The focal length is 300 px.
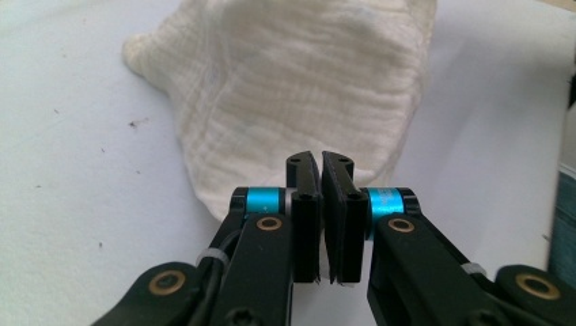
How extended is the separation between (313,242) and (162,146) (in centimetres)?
15.3

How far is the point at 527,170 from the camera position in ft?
0.691

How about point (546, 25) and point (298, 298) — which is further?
point (546, 25)

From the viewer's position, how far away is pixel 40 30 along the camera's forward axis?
0.892 ft

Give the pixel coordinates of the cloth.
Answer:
(292, 87)

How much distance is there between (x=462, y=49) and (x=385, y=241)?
12.67 inches

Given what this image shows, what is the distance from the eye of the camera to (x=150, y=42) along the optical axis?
8.84 inches

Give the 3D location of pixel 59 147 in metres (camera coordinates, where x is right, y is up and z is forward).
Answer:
(-0.150, 0.010, 0.191)

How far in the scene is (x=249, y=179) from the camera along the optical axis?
16.5 centimetres

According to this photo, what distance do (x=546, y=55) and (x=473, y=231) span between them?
267 millimetres

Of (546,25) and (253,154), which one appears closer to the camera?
(253,154)

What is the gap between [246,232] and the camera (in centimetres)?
6.7

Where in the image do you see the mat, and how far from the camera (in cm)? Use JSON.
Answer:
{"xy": [74, 169], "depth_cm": 18.2}

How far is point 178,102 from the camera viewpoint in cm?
21.1

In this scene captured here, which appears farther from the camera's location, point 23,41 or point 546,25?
point 546,25

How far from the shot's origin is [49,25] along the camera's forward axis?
0.278 meters

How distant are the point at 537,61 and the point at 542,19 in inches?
4.55

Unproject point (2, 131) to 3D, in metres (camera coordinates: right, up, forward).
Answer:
(-0.191, 0.021, 0.196)

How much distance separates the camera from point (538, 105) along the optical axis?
0.850 feet
